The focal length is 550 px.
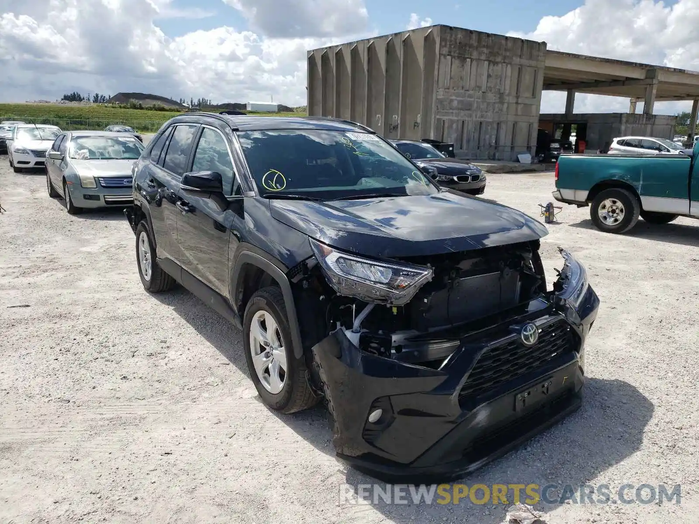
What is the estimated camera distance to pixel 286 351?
10.2 ft

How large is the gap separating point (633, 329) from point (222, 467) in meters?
3.90

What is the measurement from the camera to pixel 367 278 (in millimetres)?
2654

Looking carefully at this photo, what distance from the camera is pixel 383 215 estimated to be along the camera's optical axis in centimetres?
322

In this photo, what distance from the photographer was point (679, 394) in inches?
150

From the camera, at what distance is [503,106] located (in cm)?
2952

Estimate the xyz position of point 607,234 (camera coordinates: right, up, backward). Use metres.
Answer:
(4.44, 0.48, -9.42)

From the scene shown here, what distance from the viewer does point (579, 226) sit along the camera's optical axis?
10141 millimetres

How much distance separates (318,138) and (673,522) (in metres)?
3.28

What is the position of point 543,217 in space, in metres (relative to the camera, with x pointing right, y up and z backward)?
(4.00, 0.91, -11.27)

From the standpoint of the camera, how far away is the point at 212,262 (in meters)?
4.08

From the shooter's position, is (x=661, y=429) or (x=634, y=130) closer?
(x=661, y=429)

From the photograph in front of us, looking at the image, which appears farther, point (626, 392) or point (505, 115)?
point (505, 115)

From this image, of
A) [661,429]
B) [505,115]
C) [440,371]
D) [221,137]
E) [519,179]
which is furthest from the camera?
[505,115]

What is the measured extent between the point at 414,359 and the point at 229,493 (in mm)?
1168

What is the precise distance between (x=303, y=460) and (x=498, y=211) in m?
1.91

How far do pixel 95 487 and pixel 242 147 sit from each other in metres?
2.34

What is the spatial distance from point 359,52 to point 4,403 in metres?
31.4

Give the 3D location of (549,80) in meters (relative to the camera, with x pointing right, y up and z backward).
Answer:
(15.25, 13.82, -41.62)

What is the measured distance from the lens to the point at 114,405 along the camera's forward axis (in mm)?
3662

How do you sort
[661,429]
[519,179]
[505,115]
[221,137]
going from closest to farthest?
[661,429] → [221,137] → [519,179] → [505,115]

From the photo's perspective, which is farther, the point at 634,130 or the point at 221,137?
the point at 634,130

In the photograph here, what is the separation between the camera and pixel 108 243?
855cm
